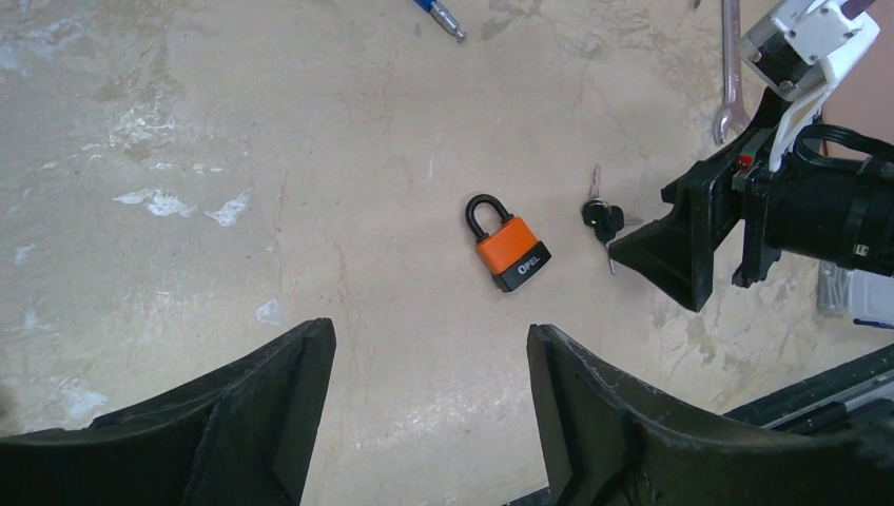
The remaining forward travel before the fingers are even with the wrench near [731, 120] is 32 centimetres.
Centering the tool tip on the wrench near [731, 120] calls for a sideways translation of 29 centimetres to the right.
The side offset from the fingertips to the padlock near [513, 253] works out to 5 centimetres to the right.
The forward offset of the padlock near [513, 253] from the gripper's fingertips along the tool axis is 15 centimetres.
